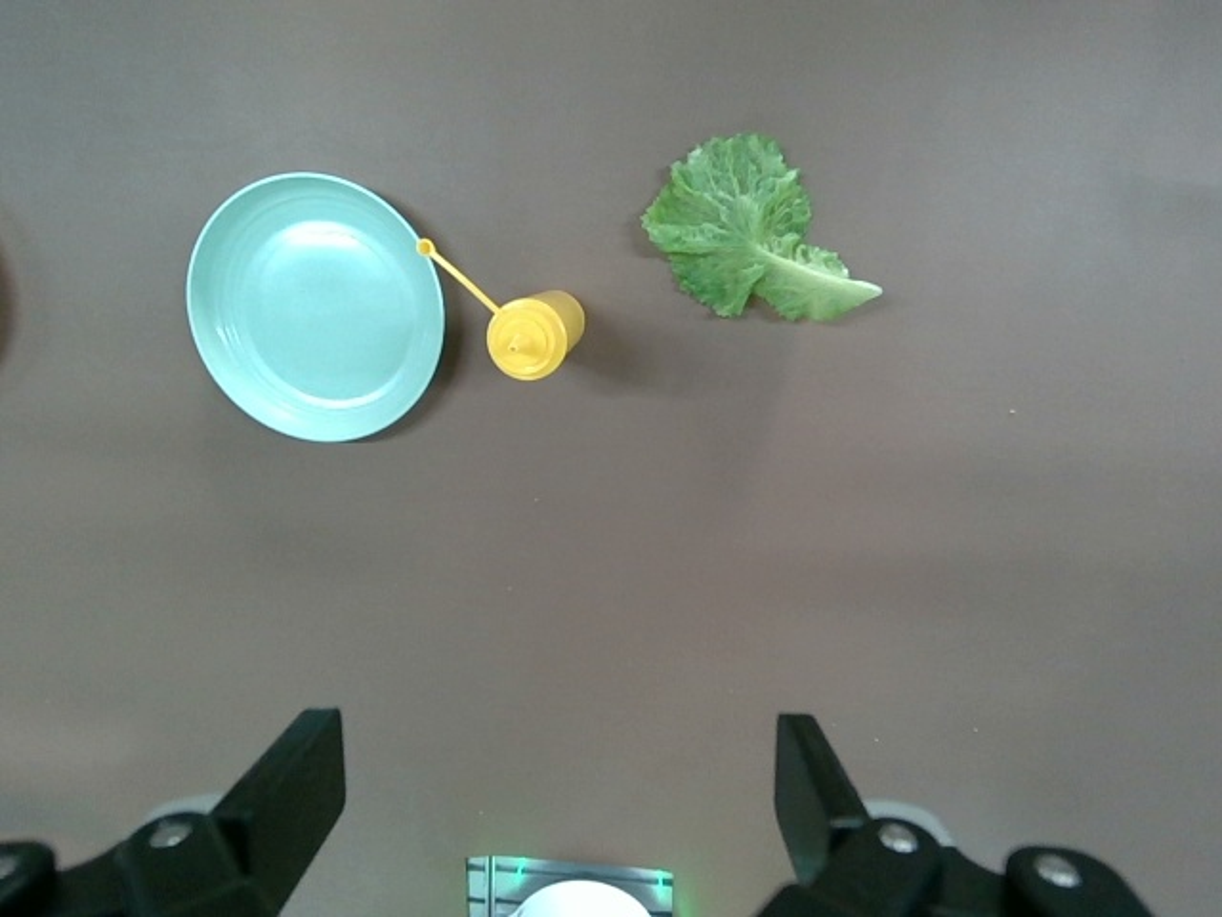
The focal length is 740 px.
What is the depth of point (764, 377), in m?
0.572
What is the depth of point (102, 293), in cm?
58.5
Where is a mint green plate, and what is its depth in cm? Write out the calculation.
Location: (316, 316)
Edges: (316, 174), (316, 440)
Apparent span = 440 - 174 = 266 px
True span ≈ 19.8 cm
Depth = focal length · true span / apparent span = 740 · 19.8 / 266 = 55.1 cm
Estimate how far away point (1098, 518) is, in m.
0.584
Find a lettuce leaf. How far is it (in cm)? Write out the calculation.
Location: (728, 218)
Edges: (688, 156), (802, 318)
Apparent span = √((802 - 688)² + (318 - 156)²) = 198 px
True span ≈ 14.3 cm
Depth = focal length · true span / apparent span = 740 · 14.3 / 198 = 53.4 cm
